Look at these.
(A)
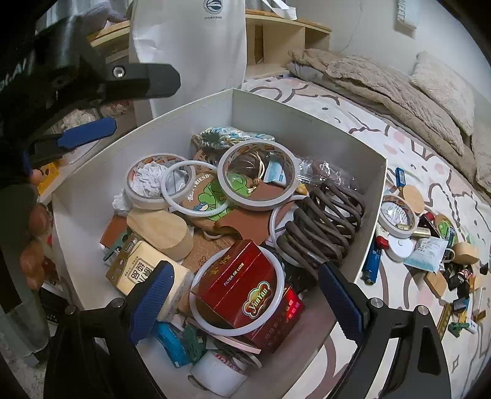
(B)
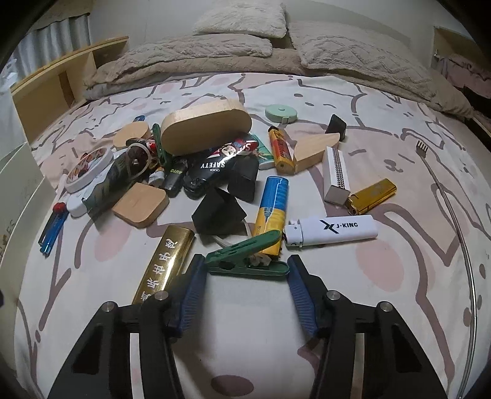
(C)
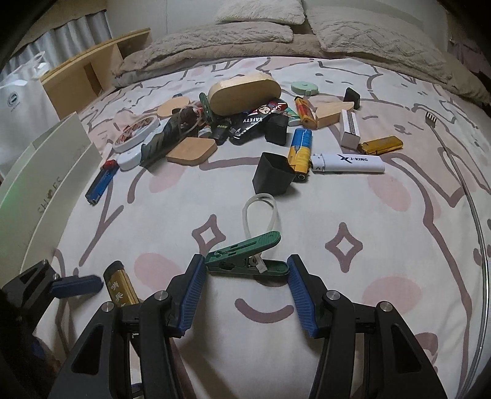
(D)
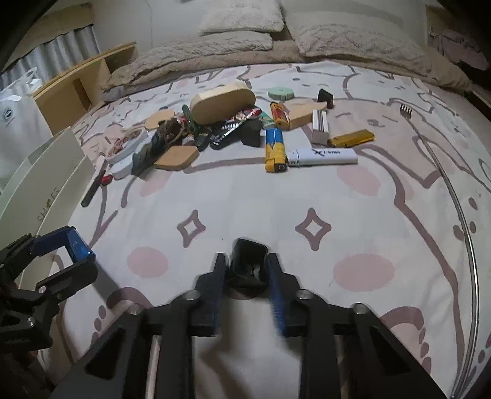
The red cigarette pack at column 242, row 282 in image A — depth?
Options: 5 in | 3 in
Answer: 5 in
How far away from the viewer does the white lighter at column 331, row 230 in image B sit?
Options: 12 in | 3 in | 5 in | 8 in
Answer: 5 in
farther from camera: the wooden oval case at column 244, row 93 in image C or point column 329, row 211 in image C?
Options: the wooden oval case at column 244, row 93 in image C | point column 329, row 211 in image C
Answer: the wooden oval case at column 244, row 93 in image C
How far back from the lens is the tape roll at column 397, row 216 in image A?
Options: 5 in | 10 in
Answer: 10 in
